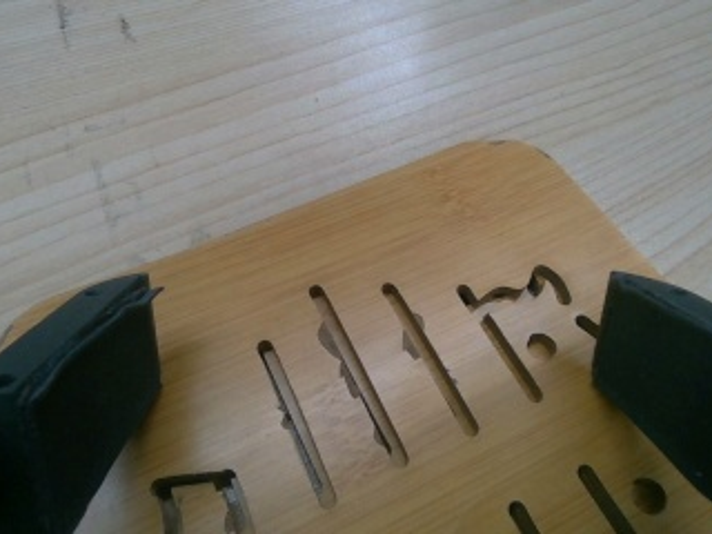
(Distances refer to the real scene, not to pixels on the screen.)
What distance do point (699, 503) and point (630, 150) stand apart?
0.097 meters

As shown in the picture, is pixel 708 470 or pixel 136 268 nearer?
pixel 708 470

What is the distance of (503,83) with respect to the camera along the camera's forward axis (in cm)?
16.1

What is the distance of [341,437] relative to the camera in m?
0.095

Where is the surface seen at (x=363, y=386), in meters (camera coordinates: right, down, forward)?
(0.001, 0.025, 0.101)

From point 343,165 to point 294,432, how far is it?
0.077m

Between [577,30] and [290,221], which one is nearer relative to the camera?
[290,221]

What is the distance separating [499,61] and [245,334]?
0.418ft

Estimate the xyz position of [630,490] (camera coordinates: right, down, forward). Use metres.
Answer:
(0.051, 0.042, 0.093)

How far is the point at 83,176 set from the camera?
133 mm

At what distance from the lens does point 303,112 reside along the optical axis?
0.492ft

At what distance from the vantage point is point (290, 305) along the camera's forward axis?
108 millimetres

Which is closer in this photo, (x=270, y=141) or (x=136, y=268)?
(x=136, y=268)

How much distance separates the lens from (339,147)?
14.3cm

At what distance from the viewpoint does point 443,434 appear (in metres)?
0.097

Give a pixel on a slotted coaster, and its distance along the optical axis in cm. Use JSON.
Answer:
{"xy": [432, 368], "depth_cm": 10.4}

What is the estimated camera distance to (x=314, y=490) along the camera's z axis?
3.55 inches

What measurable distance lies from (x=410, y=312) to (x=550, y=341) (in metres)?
0.031
